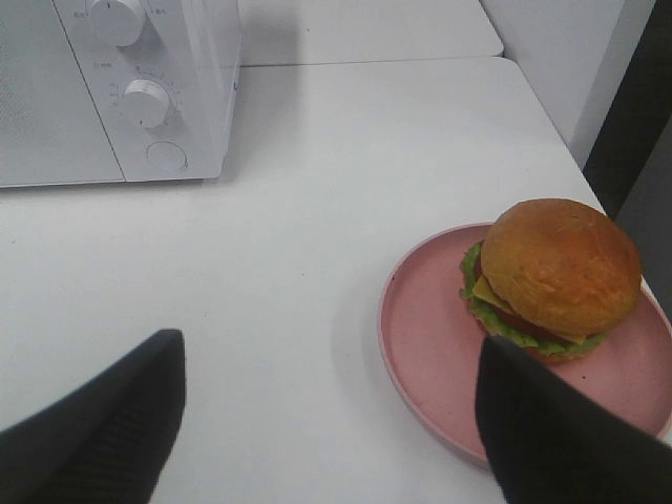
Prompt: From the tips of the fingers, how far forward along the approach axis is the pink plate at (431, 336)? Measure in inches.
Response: approximately 9.7 inches

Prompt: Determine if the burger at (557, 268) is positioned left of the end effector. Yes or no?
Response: no

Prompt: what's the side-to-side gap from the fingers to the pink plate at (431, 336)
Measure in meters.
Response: 0.078 meters right

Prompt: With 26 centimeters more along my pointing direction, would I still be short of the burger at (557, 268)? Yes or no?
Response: no

